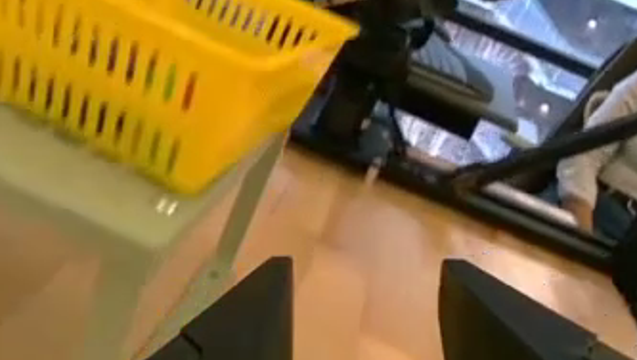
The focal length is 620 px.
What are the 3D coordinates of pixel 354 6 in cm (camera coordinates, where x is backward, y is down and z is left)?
(-55.6, -15.5, -3.2)

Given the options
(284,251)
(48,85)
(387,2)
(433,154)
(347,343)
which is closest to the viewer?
(48,85)

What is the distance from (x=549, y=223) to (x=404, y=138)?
198 mm

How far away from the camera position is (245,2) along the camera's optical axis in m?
0.32

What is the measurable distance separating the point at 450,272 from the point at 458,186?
2.055ft

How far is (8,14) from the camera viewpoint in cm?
20.0

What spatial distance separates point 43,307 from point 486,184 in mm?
528

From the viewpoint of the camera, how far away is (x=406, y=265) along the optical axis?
52.7 cm

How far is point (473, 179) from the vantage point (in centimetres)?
71.4

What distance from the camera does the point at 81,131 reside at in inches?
8.39

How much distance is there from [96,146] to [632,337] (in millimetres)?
532

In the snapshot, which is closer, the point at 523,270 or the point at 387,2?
the point at 387,2

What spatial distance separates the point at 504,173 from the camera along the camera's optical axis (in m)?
0.72

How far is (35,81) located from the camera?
21.2 centimetres

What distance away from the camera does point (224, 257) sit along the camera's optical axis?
0.41 metres

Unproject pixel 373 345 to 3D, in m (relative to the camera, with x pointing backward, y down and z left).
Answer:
(-0.401, 0.107, -0.036)

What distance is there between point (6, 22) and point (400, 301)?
34.2 centimetres

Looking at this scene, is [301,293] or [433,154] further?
[433,154]

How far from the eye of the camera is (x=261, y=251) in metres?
0.45

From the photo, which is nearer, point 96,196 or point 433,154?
point 96,196

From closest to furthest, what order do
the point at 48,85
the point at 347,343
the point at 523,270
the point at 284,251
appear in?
the point at 48,85 → the point at 347,343 → the point at 284,251 → the point at 523,270

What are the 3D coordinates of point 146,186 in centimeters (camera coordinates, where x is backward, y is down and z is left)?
(-21.0, 0.2, 5.9)

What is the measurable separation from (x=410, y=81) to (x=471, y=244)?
0.20m
